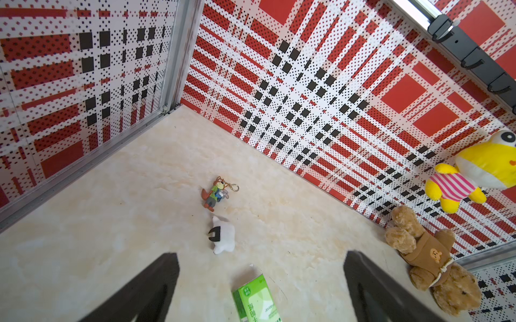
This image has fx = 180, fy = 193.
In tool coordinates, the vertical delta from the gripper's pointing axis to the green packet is 227 millimetres down.
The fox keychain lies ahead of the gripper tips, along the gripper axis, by 239 millimetres.
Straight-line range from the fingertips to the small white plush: 255 millimetres.
